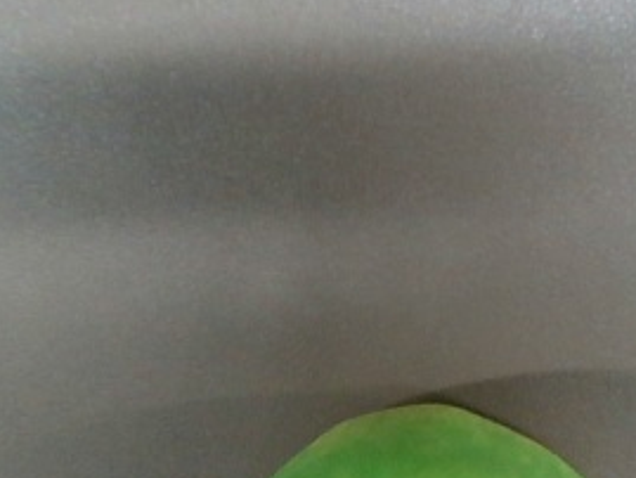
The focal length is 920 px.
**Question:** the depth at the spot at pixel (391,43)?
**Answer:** about 159 millimetres

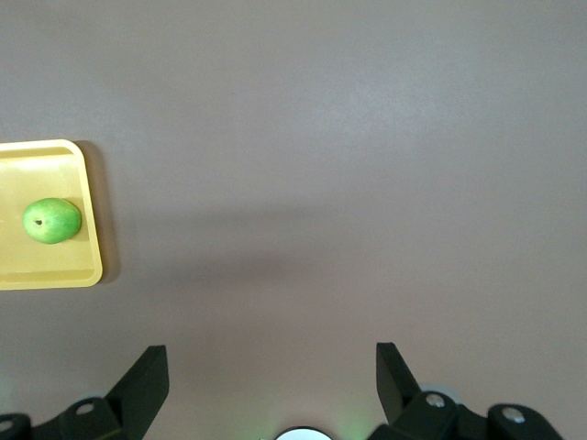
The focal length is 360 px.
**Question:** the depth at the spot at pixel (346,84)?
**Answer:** about 572 millimetres

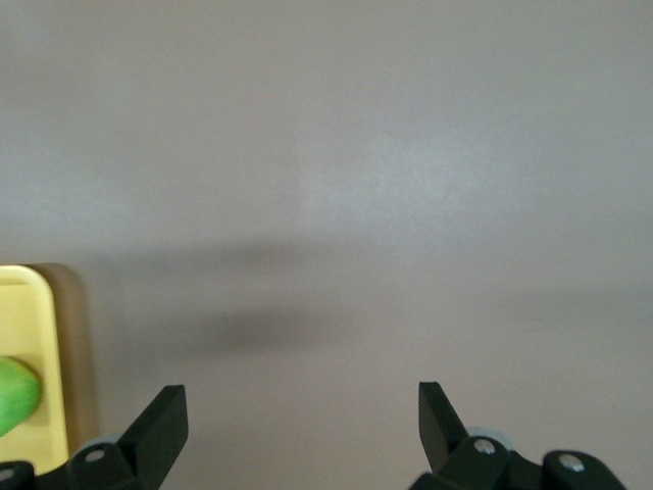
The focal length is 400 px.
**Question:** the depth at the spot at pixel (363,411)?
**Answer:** about 435 millimetres

